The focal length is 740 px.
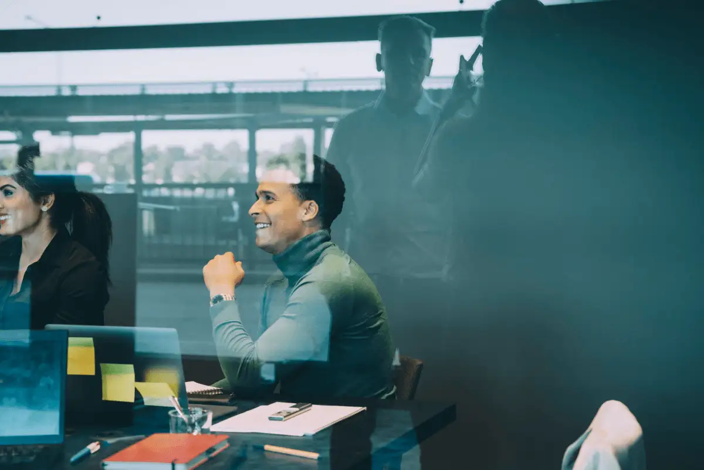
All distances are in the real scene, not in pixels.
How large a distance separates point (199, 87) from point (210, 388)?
6.59ft

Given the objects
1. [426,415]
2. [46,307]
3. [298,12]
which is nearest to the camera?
[426,415]

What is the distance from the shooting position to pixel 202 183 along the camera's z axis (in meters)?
3.84

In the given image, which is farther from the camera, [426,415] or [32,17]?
[32,17]

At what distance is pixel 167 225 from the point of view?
3.87 meters

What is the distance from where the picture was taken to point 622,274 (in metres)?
3.35

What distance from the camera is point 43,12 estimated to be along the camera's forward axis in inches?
163

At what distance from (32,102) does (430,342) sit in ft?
8.51

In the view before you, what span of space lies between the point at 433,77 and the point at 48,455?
256 cm

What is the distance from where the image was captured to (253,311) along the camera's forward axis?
11.6 ft

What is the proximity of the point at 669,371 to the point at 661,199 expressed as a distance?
2.53 feet

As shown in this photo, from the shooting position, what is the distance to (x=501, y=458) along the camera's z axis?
3502mm

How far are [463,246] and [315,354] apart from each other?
1.37 metres

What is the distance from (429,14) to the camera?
11.7 ft

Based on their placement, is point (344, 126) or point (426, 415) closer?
point (426, 415)

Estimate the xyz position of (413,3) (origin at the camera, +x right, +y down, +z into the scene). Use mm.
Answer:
(300, -1122, 3570)

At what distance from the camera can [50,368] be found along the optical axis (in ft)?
5.65

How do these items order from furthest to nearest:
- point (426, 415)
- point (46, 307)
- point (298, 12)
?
point (298, 12)
point (46, 307)
point (426, 415)

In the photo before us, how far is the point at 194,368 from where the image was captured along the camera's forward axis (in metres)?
3.54

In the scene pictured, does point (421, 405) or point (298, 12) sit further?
point (298, 12)

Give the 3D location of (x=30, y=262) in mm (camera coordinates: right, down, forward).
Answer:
(-1507, 129, 3451)

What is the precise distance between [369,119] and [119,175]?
1386mm

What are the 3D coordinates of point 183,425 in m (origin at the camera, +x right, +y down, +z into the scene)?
(-0.41, 0.46, 1.78)
